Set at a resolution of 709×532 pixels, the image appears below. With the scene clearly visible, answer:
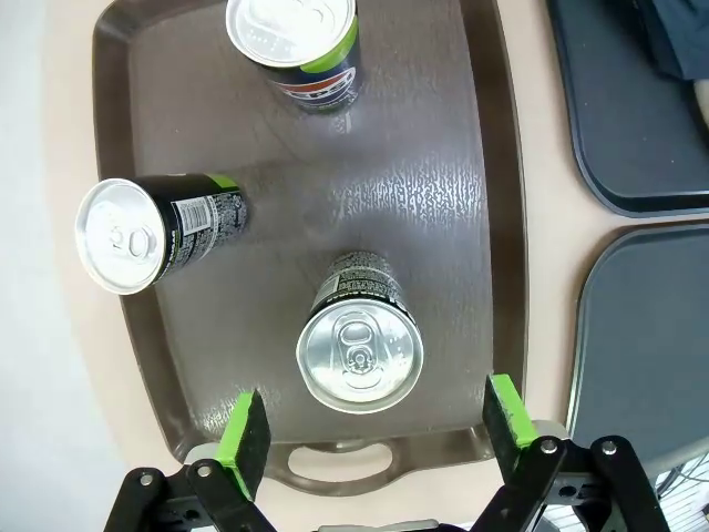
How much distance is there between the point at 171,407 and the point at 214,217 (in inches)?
7.40

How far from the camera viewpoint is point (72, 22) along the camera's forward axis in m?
0.236

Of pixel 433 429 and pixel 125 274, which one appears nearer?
pixel 125 274

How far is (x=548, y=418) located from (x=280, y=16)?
340 mm

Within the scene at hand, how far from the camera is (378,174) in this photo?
0.259 meters

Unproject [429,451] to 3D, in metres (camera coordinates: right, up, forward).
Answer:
(0.060, -0.144, 0.297)

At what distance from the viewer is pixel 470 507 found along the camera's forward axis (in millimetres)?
326

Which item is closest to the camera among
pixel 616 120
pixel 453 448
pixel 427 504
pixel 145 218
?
pixel 145 218

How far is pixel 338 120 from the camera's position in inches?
9.89

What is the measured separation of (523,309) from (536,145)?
0.373ft

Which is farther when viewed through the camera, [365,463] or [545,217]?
[365,463]

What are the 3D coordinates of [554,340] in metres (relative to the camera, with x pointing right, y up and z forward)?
(0.155, -0.053, 0.283)

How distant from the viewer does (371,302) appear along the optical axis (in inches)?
6.18

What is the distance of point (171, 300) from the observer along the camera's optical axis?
288 mm

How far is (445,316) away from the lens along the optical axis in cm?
27.9

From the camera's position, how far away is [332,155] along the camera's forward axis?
0.843 feet

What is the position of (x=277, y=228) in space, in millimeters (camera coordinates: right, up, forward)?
(-53, 29, 270)

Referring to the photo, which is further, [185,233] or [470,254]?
[470,254]

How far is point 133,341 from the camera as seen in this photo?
275mm

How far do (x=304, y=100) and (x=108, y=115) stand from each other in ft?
0.528

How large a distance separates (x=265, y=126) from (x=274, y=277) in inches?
4.11

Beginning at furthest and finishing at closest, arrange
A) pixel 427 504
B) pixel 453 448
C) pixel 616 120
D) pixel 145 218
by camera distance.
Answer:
pixel 427 504 > pixel 453 448 > pixel 616 120 > pixel 145 218

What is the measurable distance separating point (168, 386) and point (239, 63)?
0.256 metres
